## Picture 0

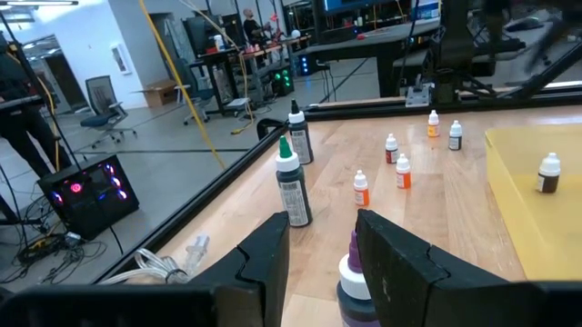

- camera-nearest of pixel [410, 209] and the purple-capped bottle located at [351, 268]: the purple-capped bottle located at [351, 268]
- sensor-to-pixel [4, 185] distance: 2.69 m
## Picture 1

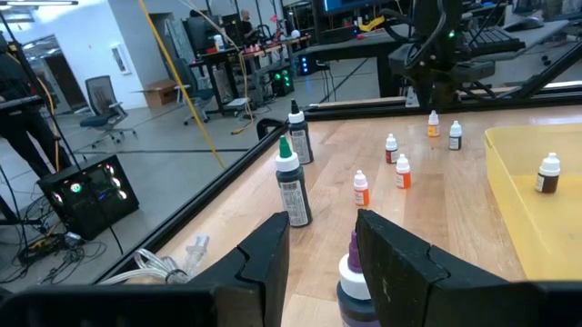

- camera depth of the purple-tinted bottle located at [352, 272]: 0.21 m
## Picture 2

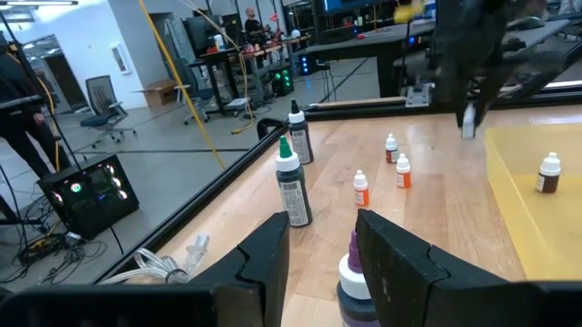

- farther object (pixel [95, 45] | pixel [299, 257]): pixel [95, 45]
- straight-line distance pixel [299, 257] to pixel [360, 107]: 0.53 m
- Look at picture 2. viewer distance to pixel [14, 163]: 3.14 m
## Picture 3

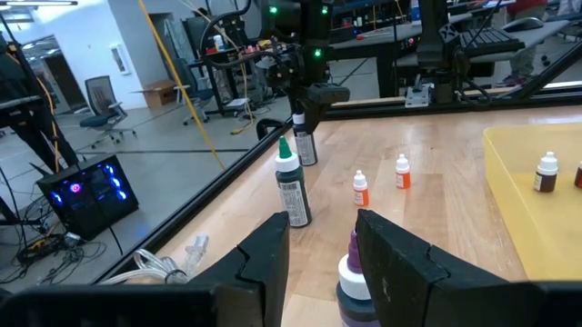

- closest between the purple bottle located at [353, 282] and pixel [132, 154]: the purple bottle located at [353, 282]
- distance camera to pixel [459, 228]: 0.33 m
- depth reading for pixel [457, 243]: 0.31 m
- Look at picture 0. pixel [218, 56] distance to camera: 3.78 m
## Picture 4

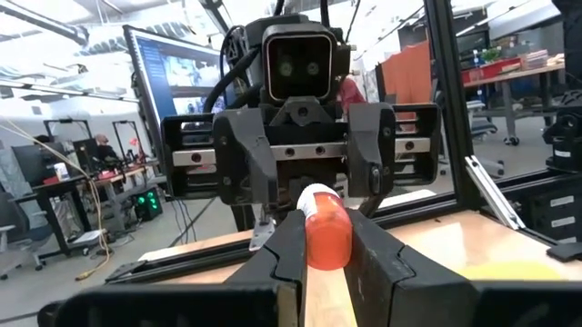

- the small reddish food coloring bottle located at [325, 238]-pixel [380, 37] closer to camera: the small reddish food coloring bottle located at [325, 238]
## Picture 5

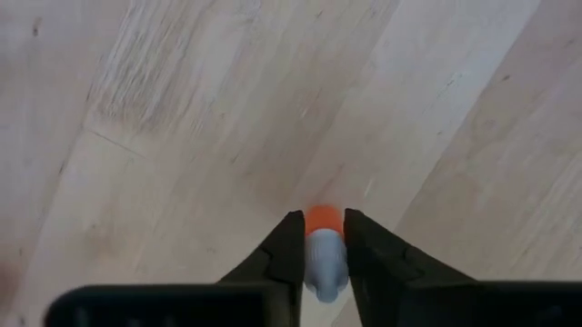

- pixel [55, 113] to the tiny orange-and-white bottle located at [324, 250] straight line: 0.13 m
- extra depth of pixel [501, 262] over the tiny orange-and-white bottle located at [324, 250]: 0.04 m
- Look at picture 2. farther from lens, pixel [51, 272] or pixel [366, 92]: pixel [366, 92]
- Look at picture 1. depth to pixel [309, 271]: 0.31 m
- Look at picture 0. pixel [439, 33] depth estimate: 0.60 m
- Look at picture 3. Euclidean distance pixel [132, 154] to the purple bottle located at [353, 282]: 4.00 m
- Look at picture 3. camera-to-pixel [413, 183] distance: 0.43 m
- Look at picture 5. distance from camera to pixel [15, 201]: 0.13 m
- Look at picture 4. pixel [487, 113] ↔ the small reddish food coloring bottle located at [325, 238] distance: 4.78 m
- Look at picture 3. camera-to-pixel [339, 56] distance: 1.21 m
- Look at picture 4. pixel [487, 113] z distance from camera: 4.00 m
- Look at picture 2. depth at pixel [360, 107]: 0.77 m
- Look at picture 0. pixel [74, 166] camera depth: 2.07 m
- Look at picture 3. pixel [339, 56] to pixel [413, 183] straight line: 0.92 m
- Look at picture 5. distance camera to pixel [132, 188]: 0.13 m
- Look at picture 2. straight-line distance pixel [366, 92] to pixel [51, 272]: 3.03 m
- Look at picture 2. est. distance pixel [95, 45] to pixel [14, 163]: 2.64 m
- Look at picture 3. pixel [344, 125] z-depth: 0.71 m
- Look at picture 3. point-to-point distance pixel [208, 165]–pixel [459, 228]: 2.72 m
